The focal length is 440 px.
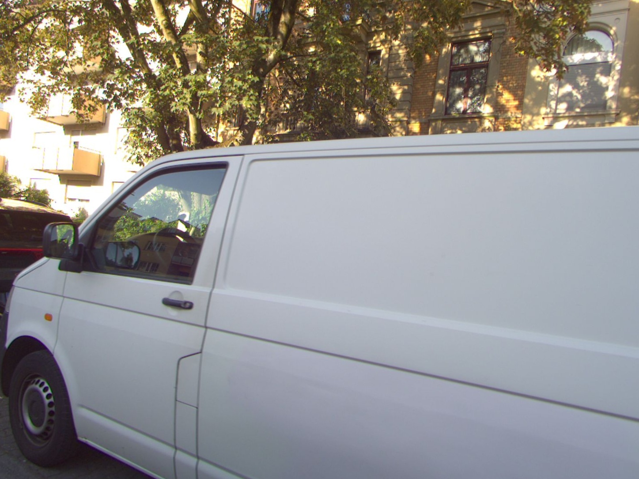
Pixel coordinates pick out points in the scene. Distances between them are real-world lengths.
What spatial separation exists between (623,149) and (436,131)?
54 centimetres

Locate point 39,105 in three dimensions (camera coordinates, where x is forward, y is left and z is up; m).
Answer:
(11.24, 7.31, 3.35)

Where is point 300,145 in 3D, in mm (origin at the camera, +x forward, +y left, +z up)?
(2105, 96, 432)

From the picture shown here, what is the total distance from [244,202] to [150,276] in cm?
94

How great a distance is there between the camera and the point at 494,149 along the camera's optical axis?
155cm

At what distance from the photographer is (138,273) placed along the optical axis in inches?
97.7

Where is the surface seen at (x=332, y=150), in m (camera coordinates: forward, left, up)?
(1.73, -0.05, 0.34)

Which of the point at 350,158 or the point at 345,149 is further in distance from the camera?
the point at 350,158

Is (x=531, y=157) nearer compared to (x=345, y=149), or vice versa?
(x=531, y=157)

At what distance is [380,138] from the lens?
5.35ft

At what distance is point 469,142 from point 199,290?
1879 millimetres

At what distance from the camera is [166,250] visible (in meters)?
2.51

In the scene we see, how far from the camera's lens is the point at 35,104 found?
441 inches

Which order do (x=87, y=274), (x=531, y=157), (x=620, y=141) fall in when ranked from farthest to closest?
1. (x=87, y=274)
2. (x=531, y=157)
3. (x=620, y=141)

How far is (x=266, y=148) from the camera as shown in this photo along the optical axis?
2.21 meters

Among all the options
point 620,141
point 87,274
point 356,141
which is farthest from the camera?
point 87,274

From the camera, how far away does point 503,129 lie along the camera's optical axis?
1.44 m

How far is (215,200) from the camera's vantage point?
2.00m

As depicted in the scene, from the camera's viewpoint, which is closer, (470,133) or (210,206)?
(470,133)

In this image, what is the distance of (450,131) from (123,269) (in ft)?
6.37

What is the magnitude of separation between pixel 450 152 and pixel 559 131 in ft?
1.11

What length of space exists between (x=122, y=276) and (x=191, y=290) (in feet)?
1.79

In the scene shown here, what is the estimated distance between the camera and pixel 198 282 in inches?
90.1
